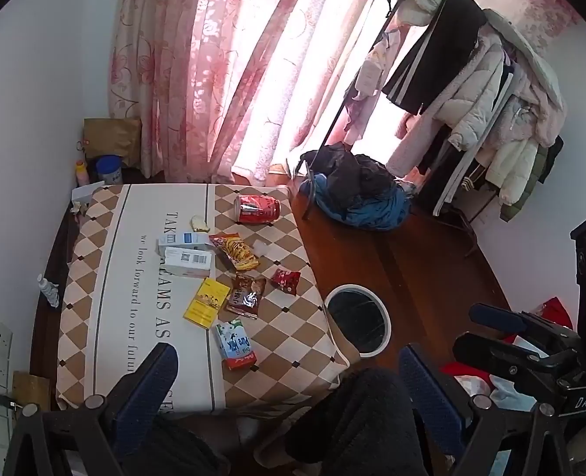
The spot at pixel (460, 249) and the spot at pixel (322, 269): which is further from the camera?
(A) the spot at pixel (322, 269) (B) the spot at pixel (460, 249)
(B) the spot at pixel (460, 249)

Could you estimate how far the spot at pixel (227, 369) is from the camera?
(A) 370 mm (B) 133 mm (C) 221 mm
(A) 370 mm

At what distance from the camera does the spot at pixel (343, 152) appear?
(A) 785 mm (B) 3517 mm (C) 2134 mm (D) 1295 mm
(D) 1295 mm

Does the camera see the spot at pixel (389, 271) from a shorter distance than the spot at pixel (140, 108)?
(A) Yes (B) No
(B) No

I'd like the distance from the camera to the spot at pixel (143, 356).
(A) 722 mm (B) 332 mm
(B) 332 mm

